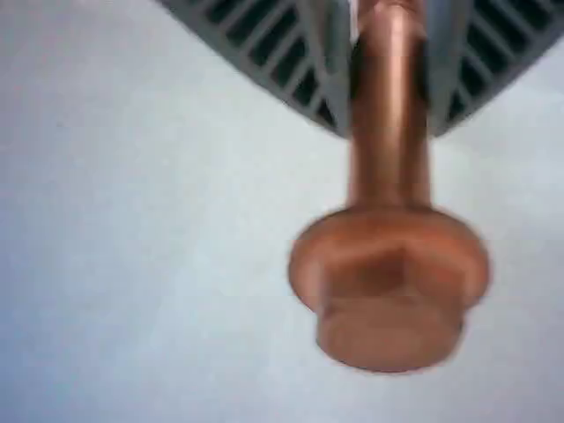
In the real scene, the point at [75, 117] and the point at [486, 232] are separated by 0.14 m, point to point.
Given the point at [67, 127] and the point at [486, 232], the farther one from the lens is the point at [486, 232].
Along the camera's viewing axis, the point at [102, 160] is 0.13 m out.
